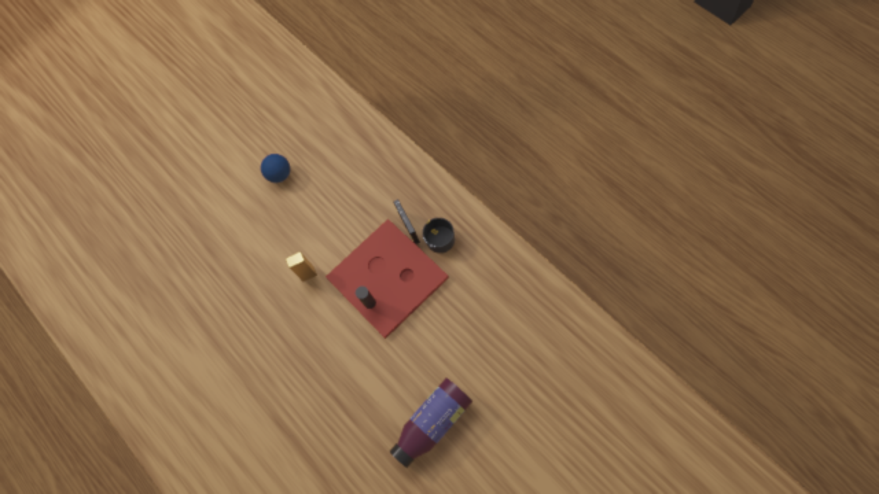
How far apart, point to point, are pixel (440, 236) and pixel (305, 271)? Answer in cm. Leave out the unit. 18.8
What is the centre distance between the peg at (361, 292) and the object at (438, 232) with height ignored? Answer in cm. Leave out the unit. 13.0
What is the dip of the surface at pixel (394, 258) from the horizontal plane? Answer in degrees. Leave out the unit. 0
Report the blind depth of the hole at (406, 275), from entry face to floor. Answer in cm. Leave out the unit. 0.8
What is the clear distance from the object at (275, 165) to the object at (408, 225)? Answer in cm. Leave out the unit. 17.2
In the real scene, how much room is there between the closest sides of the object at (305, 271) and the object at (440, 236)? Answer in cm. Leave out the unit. 15.6
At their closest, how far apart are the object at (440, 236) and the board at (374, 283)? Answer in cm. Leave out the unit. 1.0
